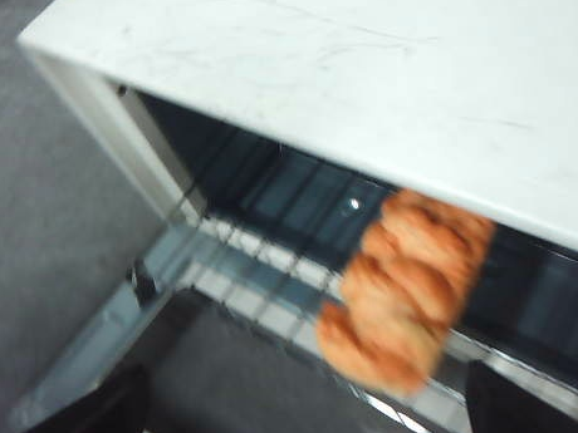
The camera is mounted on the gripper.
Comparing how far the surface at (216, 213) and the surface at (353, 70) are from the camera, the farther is the surface at (216, 213).
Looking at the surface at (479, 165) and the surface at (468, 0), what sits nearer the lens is the surface at (479, 165).
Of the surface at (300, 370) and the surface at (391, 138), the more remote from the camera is the surface at (300, 370).
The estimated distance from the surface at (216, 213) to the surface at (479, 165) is 23.9 cm.
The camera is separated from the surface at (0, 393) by 41.7 cm.
